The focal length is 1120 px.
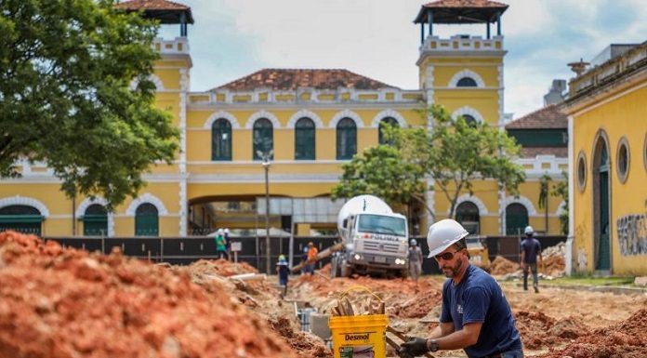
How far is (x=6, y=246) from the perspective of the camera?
5363 millimetres

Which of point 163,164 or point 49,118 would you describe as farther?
point 163,164

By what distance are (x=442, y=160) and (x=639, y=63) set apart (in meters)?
25.4

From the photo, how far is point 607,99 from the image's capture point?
3453 centimetres

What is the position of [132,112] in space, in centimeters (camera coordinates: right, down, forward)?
(-560, -194, 3278)

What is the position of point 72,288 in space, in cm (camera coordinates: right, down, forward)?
(-100, 44, 445)

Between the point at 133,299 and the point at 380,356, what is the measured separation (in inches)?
199

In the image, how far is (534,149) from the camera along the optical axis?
66.8m

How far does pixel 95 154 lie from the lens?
31.0 metres

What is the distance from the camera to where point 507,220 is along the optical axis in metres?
61.9

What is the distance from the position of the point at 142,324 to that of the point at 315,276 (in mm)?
35936

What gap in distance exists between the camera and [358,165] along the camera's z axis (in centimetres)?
5641

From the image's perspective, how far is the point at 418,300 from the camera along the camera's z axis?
21.0 metres

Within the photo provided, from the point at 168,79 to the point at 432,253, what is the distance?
53.6m

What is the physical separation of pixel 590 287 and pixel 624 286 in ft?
5.50

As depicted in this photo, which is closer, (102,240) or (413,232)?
(102,240)

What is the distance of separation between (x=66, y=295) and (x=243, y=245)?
45.7 metres

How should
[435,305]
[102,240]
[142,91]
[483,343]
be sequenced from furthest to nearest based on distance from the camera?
1. [102,240]
2. [142,91]
3. [435,305]
4. [483,343]

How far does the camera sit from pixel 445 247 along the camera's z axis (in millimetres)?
7906

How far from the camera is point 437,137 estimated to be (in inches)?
2200

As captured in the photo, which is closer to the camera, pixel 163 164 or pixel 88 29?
pixel 88 29

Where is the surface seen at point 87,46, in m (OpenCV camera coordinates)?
(-6.42, -3.62, 30.45)

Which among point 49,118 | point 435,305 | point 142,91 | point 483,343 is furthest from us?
point 142,91
